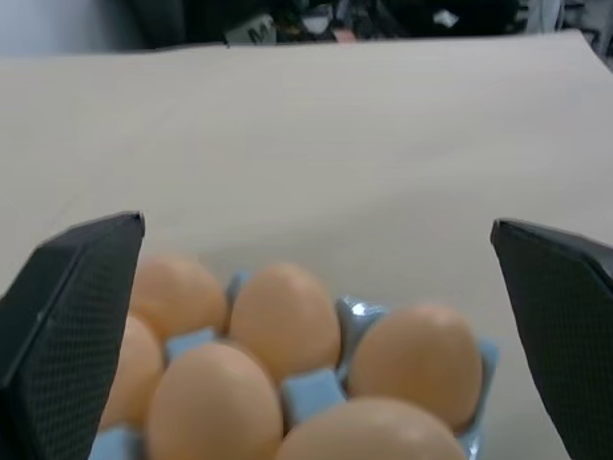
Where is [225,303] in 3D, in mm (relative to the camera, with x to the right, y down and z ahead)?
(-30, 27, 196)

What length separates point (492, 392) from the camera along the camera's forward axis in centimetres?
19.4

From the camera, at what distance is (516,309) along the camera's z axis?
0.316 ft

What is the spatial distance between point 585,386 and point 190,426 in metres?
0.102

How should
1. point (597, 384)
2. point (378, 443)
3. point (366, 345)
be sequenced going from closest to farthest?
point (597, 384) < point (378, 443) < point (366, 345)

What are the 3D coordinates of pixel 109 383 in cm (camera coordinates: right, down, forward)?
(-3.1, 2.4, 8.3)

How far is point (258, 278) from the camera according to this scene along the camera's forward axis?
198 millimetres

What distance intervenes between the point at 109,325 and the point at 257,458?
74 mm

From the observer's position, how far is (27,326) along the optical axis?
6.0 centimetres

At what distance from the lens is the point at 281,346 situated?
0.571 ft

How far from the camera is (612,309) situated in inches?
2.75

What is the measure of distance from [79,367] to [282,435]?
9.3cm

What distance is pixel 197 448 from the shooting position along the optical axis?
13.9 centimetres

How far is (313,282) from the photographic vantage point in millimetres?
193

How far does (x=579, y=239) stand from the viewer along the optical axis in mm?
85

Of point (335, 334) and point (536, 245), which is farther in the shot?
point (335, 334)

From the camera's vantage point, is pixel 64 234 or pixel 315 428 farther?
pixel 315 428

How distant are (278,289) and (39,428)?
13.2cm

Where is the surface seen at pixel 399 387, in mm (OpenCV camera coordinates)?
(28, 47, 161)

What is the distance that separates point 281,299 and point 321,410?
0.148 feet

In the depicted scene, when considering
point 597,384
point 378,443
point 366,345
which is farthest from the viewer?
point 366,345

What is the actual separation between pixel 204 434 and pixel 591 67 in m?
0.499

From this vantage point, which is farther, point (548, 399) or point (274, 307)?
point (274, 307)
